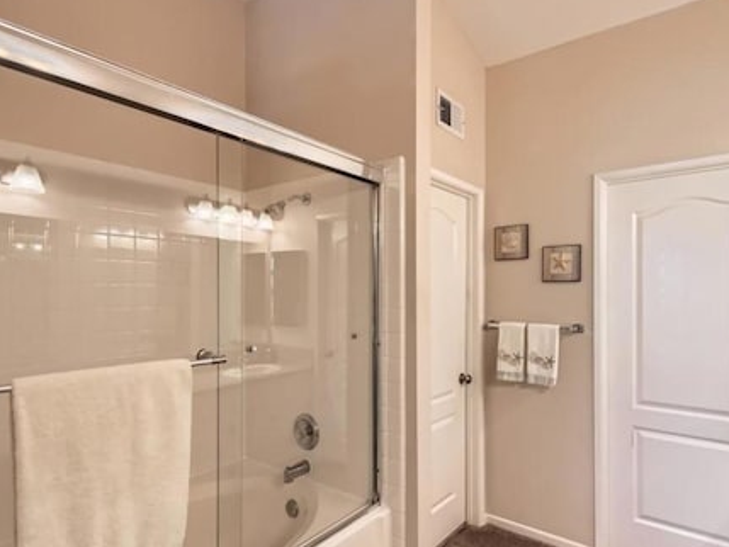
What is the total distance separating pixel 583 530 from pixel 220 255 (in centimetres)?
236

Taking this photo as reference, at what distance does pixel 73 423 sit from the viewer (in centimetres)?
108

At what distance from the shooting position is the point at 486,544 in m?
2.33

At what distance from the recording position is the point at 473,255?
2558 millimetres

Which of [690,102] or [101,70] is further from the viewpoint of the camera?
[690,102]

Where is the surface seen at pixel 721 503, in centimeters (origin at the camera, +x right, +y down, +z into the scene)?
(167, 108, 189)

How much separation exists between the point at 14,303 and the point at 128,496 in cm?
101

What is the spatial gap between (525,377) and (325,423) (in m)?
1.13

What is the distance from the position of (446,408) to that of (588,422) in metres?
0.76

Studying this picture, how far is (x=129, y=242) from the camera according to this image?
6.74 ft

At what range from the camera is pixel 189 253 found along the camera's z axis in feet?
7.18

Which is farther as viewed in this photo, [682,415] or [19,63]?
[682,415]

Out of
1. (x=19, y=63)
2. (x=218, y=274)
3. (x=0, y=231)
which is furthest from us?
(x=218, y=274)

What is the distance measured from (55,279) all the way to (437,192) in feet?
5.92

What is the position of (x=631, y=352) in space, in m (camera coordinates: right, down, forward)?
(1.39, 0.41, 2.14)

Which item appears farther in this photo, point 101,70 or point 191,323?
point 191,323

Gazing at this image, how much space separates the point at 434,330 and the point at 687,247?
4.30 ft

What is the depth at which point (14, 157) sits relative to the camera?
1768mm

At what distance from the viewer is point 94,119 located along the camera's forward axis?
1956mm

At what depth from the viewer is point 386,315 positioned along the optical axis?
186cm

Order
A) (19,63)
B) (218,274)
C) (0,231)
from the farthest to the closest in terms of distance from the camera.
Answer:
(218,274)
(0,231)
(19,63)

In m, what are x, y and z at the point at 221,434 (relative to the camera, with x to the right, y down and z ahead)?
(-0.63, 0.73, 1.98)

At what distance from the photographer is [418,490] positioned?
176 cm
